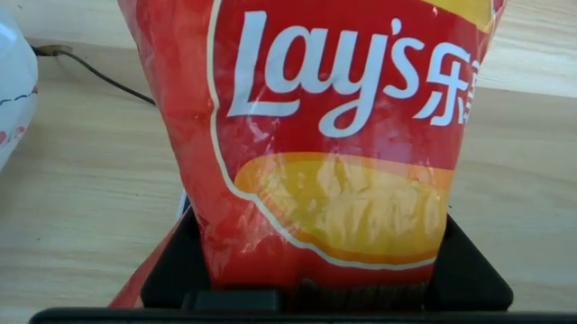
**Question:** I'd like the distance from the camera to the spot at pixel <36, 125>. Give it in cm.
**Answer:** 28 cm

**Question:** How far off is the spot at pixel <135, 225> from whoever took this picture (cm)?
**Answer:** 22 cm

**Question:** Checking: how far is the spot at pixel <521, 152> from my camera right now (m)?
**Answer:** 0.36 m

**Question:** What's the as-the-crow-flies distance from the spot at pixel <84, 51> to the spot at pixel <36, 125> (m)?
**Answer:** 0.16 m

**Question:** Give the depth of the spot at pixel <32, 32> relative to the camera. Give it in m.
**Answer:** 0.42 m

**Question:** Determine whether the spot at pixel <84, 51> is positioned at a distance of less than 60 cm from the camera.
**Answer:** Yep

